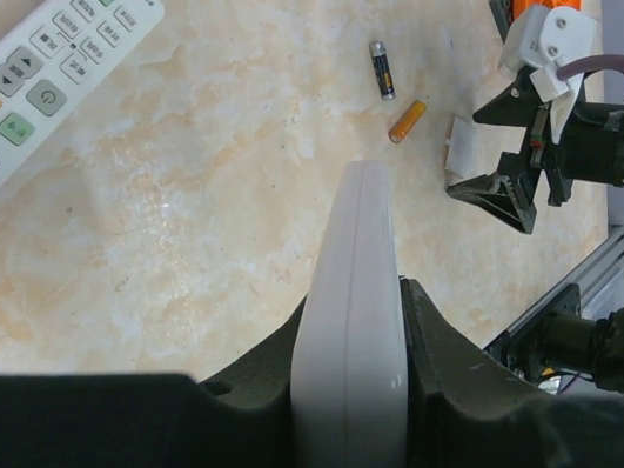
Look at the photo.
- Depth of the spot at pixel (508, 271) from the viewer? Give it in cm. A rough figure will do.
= 53
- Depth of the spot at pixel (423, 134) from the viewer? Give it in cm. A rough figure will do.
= 42
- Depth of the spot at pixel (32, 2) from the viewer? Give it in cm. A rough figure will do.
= 23
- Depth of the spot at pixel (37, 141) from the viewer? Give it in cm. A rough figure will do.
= 22
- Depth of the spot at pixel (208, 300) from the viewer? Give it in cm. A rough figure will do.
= 30
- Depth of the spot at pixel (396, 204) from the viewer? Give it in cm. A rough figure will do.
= 40
